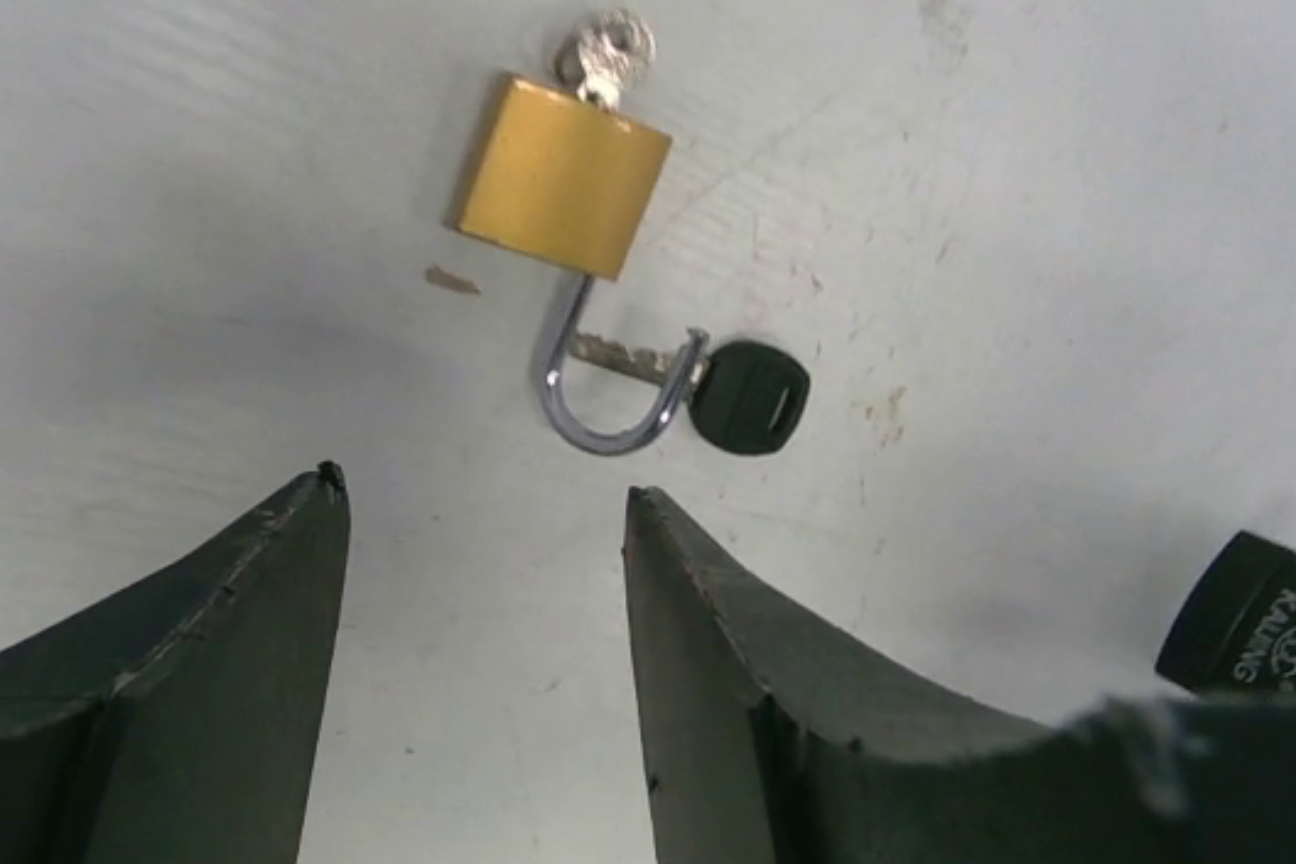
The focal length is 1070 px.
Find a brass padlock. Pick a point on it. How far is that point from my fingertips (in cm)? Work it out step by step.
Where the fingertips would meet: pixel (480, 502), depth: about 14.9 cm
Brass padlock: pixel (570, 160), depth: about 20.1 cm
Forward = object depth - fingertip depth = 20.1 - 14.9 = 5.2 cm
Right of the fingertips: about 1.5 cm
Down from the fingertips: about -5.8 cm
Distance = sqrt(forward^2 + right^2 + down^2) = sqrt(5.2^2 + 1.5^2 + (-5.8)^2) = 7.9 cm
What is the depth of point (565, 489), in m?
0.239
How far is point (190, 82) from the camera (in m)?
0.182
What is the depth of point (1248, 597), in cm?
33.7
